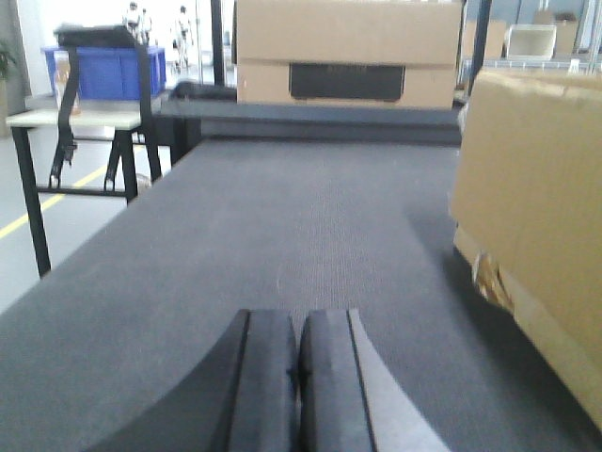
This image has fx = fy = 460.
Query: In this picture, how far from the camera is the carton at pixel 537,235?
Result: 34.6 centimeters
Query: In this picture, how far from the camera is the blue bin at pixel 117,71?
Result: 168.6 centimeters
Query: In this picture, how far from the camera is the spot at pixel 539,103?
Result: 34.9 centimeters
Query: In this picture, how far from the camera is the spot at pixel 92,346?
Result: 36.3 centimeters
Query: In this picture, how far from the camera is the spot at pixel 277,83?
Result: 109.6 centimeters
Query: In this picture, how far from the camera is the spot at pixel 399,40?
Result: 107.3 centimeters
